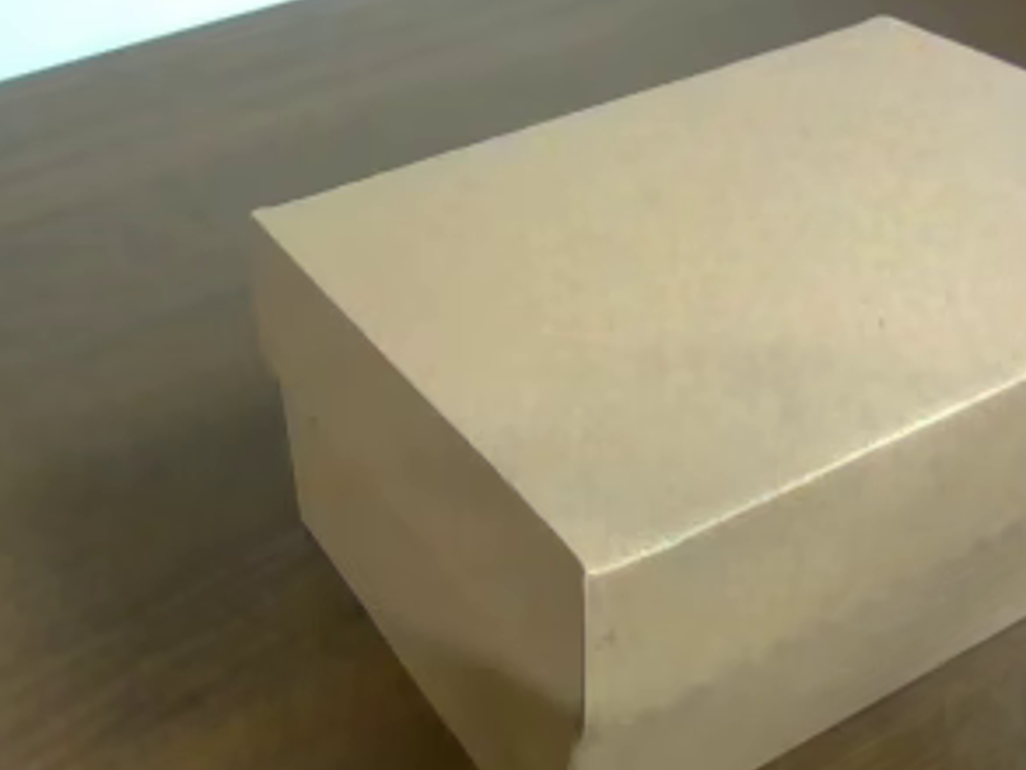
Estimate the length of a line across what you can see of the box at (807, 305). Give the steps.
Actual size: about 15.9 cm
Opposite edges: (680, 81), (992, 632)
Size in the image = sqrt((992 - 680)^2 + (632 - 81)^2) = 633 px
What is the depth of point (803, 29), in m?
0.565
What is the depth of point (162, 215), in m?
0.467
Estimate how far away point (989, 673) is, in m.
0.280
